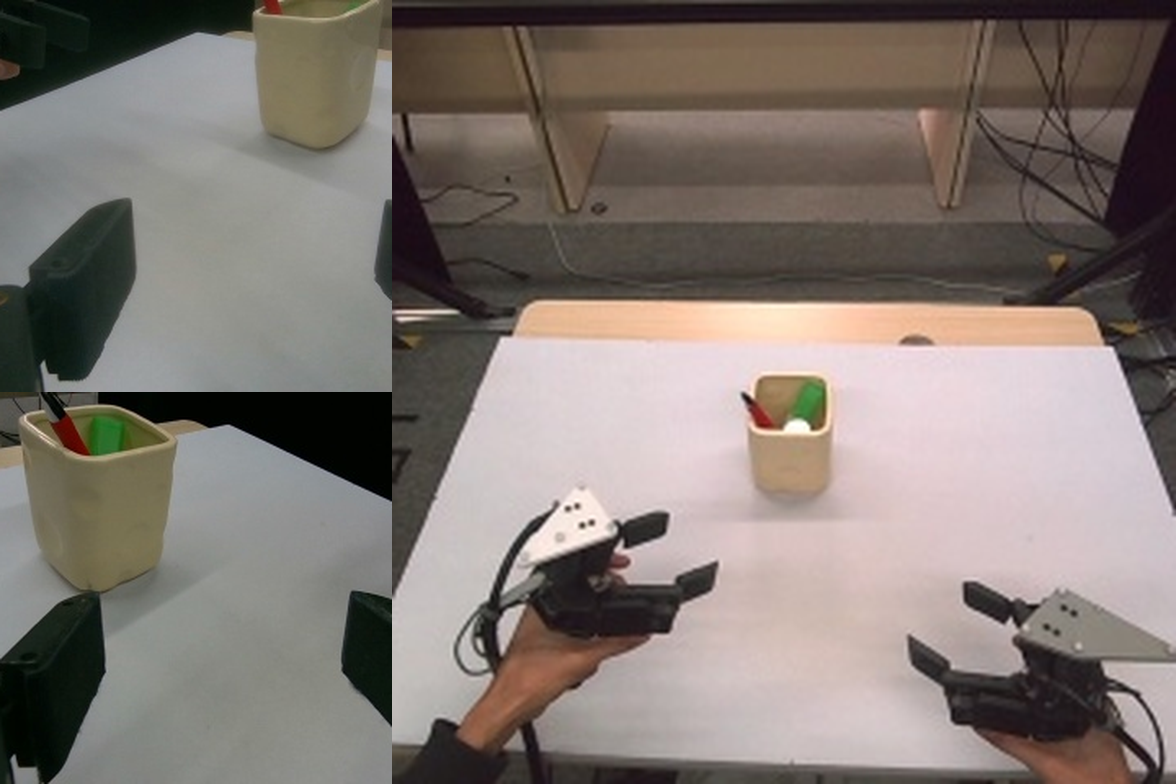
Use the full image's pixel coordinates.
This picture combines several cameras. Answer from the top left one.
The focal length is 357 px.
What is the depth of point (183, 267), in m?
0.23
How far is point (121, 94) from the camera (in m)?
0.48
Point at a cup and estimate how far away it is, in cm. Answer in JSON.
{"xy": [317, 69], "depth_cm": 26.8}
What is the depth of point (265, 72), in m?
0.30
